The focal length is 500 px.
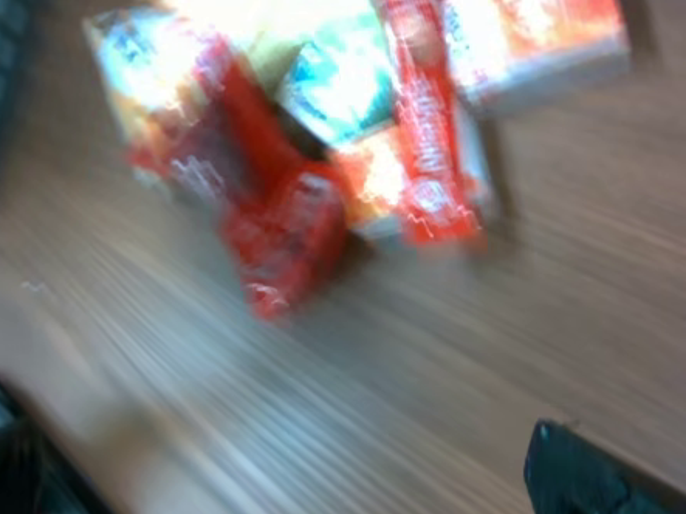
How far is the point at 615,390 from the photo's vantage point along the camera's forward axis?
24.7cm

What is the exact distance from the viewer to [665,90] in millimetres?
243

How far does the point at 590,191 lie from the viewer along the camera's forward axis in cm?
25.4

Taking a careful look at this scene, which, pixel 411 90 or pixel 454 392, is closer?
pixel 411 90

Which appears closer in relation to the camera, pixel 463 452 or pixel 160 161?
pixel 463 452

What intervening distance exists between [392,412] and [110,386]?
252 mm

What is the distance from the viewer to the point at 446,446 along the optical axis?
28.0 cm

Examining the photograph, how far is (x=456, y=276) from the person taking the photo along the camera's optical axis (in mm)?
281

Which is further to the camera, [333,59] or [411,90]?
[333,59]

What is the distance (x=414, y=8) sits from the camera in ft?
0.842

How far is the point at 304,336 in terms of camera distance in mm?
322

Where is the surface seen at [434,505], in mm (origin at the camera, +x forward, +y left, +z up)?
(282, -49, -137)

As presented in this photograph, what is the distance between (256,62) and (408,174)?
4.78 inches

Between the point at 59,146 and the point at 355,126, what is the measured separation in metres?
0.322

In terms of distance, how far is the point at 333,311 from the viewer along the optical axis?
313 millimetres

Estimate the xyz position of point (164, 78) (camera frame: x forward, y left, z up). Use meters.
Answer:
(0.335, 0.123, 0.124)

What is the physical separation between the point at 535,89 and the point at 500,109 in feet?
0.059

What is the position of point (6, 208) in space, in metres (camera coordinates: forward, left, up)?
(0.488, 0.352, 0.051)

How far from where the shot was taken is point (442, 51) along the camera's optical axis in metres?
0.256

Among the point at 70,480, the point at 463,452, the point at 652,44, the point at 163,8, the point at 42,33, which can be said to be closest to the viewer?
the point at 652,44

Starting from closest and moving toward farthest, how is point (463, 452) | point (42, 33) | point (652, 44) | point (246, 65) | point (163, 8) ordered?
point (652, 44) → point (463, 452) → point (246, 65) → point (163, 8) → point (42, 33)

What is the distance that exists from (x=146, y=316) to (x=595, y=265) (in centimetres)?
31.1

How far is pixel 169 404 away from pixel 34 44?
0.389 m
